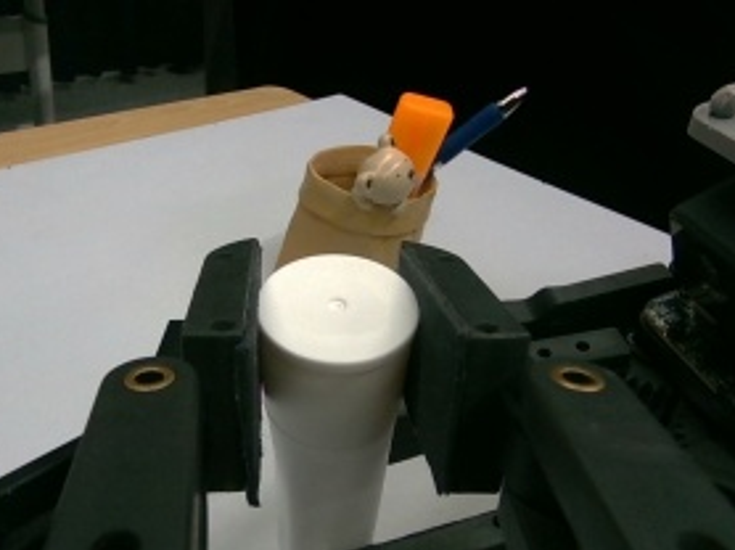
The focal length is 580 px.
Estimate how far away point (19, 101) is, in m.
2.122
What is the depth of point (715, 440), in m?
0.129
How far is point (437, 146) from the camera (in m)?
0.283
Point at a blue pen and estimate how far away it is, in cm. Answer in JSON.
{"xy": [495, 112], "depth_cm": 29.8}
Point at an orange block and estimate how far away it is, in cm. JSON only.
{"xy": [419, 125], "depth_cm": 27.4}
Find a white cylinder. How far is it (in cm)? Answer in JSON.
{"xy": [339, 313], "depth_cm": 8.3}
